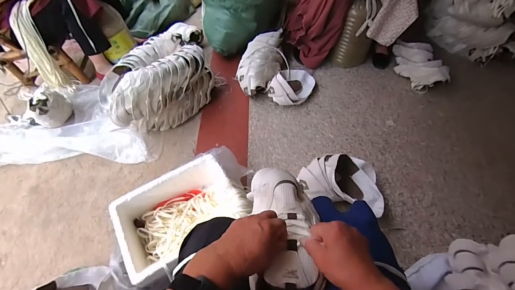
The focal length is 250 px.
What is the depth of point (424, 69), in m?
1.218
